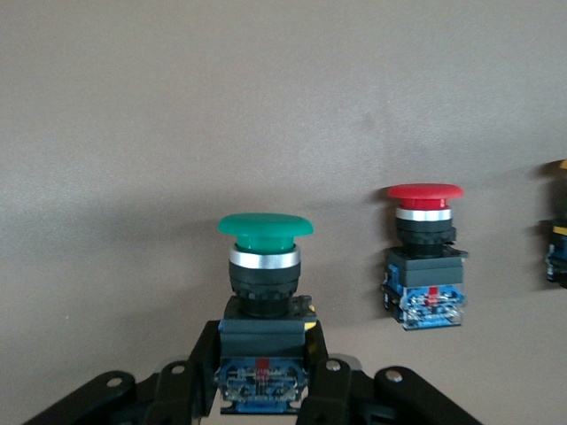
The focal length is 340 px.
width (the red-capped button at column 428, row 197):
0.015 m
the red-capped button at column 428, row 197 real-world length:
0.035 m
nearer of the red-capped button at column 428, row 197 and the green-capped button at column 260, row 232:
the green-capped button
